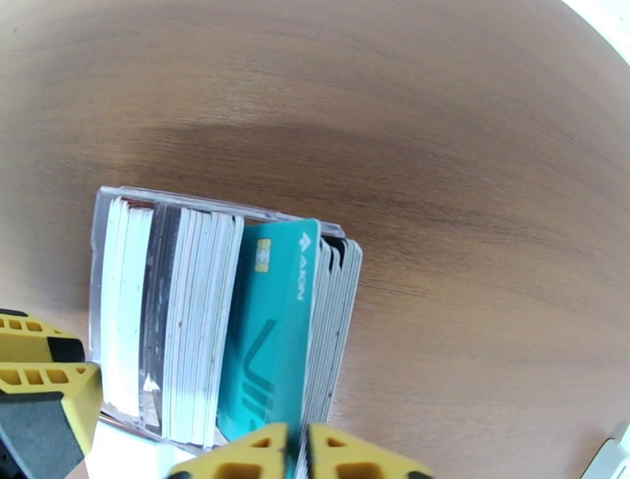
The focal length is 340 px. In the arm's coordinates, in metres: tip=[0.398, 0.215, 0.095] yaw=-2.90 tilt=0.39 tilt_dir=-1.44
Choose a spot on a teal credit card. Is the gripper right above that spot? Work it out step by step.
Teal credit card: pixel (261, 391)
Going straight down, the gripper lands at: (316, 418)
Error right in the image: about -0.017 m
Error up in the image: about 0.007 m
Image right, in the arm's axes = (cos(yaw), sin(yaw)) = (cos(-2.90), sin(-2.90)) = (-0.971, -0.239)
Image up, in the arm's axes = (-sin(yaw), cos(yaw)) = (0.239, -0.971)
Move = error right * image right + error up * image up = -0.017 * (-0.971, -0.239) + 0.007 * (0.239, -0.971) = (0.018, -0.003) m
New position = tip + move = (0.398, 0.215) + (0.018, -0.003) = (0.416, 0.212) m
Distance to move = sqrt(0.018^2 + (-0.003)^2) = 0.018 m
Lined up (within 0.02 m)? 0.018 < 0.02, so yes
